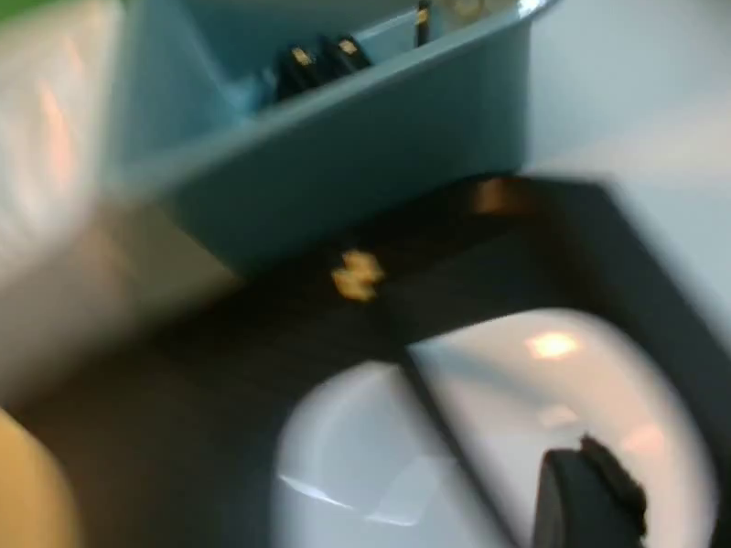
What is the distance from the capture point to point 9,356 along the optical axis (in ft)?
1.387

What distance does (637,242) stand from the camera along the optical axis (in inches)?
13.54

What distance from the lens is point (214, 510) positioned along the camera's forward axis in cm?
35.9

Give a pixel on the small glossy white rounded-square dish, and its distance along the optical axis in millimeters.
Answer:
(386,469), 322 millimeters

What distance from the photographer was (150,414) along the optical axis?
0.415 meters

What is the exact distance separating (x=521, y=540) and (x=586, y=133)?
0.221 m

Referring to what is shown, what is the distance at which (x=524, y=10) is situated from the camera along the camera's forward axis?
34.4cm

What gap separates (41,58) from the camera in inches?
22.13

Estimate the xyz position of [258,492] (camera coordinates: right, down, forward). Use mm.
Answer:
(-46, 94, 352)

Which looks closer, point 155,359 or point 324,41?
point 155,359

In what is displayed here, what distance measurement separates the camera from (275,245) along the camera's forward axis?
0.410 metres

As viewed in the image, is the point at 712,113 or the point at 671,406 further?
the point at 712,113

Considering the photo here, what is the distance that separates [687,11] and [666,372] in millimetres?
245

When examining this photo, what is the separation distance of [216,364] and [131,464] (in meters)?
0.064

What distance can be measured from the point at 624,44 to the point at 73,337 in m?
0.331

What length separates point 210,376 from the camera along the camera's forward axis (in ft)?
1.374

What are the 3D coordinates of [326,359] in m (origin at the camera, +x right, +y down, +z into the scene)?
(-0.019, 0.041, 0.393)

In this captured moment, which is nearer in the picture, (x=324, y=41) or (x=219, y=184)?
(x=219, y=184)
